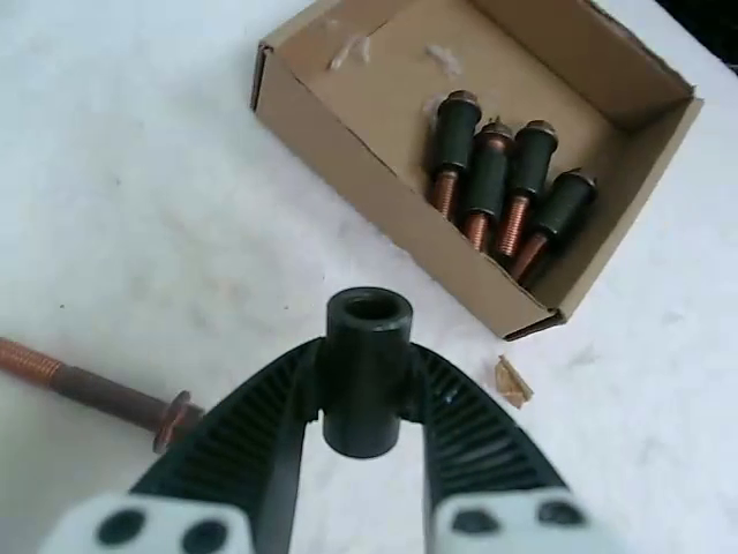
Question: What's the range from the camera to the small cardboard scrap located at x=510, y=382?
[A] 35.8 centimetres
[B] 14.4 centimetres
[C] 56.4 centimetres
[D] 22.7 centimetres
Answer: D

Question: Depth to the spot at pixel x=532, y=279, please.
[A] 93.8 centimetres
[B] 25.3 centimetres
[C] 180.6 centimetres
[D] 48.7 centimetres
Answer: B

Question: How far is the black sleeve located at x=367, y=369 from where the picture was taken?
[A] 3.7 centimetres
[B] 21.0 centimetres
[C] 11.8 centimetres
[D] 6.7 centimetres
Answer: C

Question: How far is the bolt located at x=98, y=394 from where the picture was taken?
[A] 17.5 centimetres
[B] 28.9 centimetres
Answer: A

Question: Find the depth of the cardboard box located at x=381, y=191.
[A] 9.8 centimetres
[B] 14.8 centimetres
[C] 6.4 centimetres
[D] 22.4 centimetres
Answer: D

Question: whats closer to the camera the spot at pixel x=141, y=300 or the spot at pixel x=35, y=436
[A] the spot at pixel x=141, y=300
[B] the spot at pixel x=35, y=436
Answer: B

